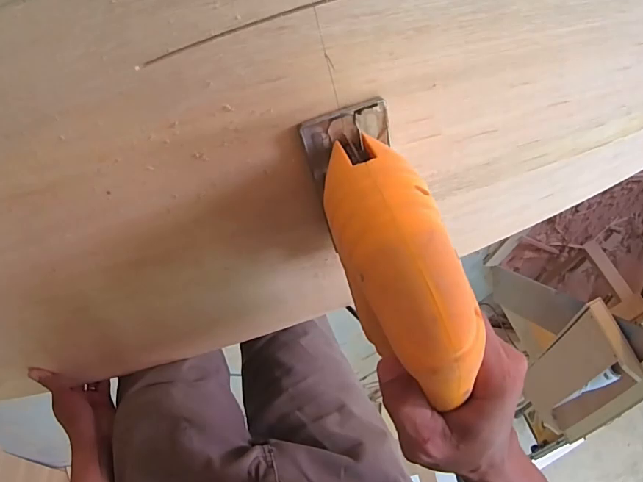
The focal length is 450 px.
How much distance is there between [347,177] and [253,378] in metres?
0.43

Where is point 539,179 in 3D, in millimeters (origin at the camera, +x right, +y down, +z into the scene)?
(239, -62, 450)

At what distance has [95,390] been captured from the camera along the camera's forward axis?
0.53 meters

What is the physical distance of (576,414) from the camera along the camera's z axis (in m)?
1.33

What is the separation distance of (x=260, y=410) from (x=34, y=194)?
418 millimetres

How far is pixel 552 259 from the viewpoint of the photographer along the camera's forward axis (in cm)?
202.9

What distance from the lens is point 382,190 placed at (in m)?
0.25

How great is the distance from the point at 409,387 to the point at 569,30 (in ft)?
0.95

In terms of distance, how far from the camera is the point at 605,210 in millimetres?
1846

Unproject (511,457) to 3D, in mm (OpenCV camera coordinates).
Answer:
(134, 157, 275)

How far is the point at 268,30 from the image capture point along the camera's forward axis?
0.24m

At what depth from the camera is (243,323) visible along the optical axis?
497 mm

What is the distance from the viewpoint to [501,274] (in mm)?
1719

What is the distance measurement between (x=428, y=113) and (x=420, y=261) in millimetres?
152

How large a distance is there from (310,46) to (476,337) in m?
0.19

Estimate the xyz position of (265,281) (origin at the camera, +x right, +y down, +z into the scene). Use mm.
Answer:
(-55, 40, 441)

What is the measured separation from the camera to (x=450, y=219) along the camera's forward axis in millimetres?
451

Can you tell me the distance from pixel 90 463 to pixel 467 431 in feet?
1.44
